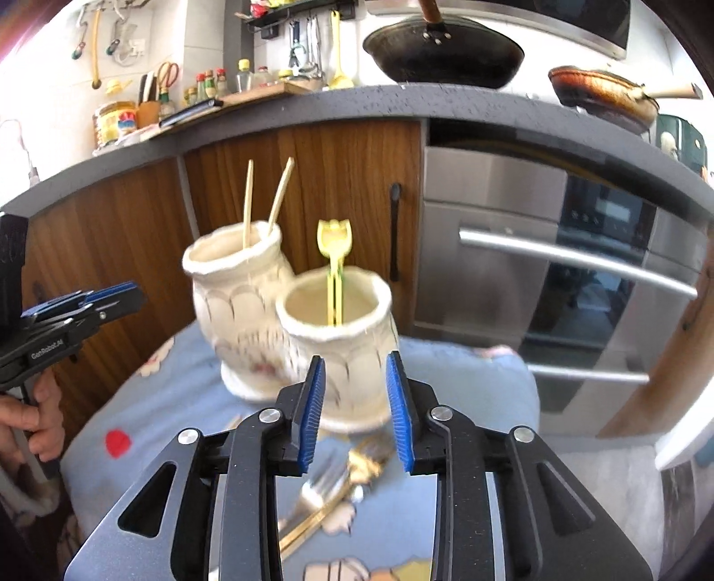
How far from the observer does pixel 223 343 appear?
0.191 m

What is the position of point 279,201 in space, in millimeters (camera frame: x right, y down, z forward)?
(-59, -70, 192)

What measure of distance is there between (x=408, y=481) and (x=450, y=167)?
0.352m

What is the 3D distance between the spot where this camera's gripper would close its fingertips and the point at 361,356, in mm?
43

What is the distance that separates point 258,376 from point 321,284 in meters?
0.097

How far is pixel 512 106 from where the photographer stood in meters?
0.224

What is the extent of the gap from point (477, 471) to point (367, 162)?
0.374 m

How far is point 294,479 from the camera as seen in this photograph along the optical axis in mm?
182

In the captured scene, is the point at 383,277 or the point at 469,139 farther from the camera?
the point at 383,277

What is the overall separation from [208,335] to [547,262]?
42.8 cm

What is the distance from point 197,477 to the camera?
50mm

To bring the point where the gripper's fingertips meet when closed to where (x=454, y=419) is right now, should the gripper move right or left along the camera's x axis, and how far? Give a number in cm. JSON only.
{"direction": "right", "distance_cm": 2.8}

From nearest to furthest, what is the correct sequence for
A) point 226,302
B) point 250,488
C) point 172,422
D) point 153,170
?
point 250,488
point 226,302
point 172,422
point 153,170

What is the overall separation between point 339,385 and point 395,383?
8.5 centimetres

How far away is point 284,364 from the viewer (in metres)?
0.187

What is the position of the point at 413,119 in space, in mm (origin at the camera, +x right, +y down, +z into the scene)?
(73, -227, 298)

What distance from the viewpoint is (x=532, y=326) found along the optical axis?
0.395 m

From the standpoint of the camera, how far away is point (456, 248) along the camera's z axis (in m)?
0.375

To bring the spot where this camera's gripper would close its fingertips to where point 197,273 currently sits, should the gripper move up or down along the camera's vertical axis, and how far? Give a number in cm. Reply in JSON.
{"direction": "up", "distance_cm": 5.1}

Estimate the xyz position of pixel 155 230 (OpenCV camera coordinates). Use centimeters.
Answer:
(-39.7, -12.7, 42.2)

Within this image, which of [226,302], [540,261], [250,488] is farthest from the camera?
[540,261]

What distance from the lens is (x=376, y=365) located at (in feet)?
0.587

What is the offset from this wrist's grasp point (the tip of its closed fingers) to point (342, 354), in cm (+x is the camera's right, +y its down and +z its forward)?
(-1.1, 0.0, 3.9)

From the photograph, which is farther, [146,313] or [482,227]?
[146,313]

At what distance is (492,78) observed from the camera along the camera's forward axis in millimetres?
372

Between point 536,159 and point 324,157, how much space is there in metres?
0.302

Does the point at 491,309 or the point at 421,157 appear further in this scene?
the point at 491,309
